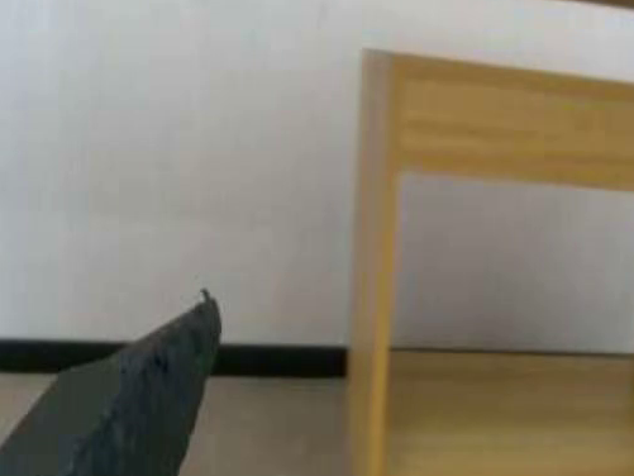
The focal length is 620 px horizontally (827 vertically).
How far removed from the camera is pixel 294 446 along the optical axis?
102.6 centimetres

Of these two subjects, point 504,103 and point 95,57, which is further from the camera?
point 95,57

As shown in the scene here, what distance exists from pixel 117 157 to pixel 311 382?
466mm

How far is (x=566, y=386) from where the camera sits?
102.1 cm

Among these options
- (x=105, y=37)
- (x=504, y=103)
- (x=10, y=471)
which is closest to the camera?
(x=10, y=471)

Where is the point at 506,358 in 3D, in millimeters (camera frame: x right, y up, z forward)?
(354, -168, 1108)

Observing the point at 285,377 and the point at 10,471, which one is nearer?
the point at 10,471

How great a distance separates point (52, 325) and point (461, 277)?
2.538 feet

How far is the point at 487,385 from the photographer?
1013 millimetres

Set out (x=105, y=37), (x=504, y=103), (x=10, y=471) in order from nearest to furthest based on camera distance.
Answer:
(x=10, y=471) → (x=504, y=103) → (x=105, y=37)

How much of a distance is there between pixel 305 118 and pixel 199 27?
21.1cm

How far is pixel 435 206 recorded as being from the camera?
1192 mm

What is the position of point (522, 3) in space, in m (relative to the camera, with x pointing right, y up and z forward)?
(0.383, 0.331, 1.140)

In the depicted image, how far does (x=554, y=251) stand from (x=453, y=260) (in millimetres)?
214

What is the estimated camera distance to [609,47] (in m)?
1.154

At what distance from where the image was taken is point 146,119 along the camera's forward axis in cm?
117.1

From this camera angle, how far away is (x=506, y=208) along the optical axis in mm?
1192

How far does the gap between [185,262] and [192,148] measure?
0.160m

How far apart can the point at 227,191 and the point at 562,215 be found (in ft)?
2.155

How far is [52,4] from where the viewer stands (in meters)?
1.137

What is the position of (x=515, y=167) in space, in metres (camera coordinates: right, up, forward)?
(0.224, 0.061, 0.680)

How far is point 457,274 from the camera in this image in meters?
1.214

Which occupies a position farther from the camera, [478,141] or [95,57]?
[95,57]
